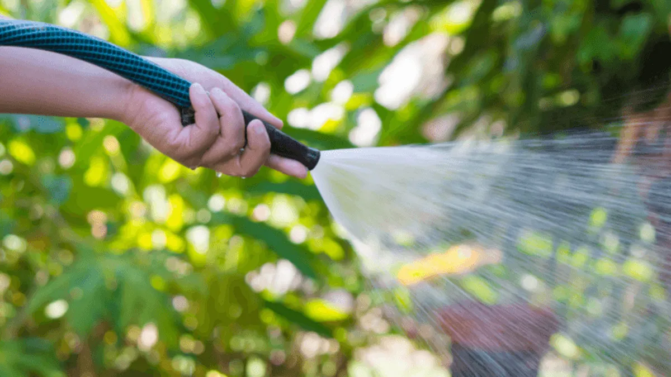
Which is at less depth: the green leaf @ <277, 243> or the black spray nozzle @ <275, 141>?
The black spray nozzle.

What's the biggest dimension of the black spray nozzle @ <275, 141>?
About 132 mm.

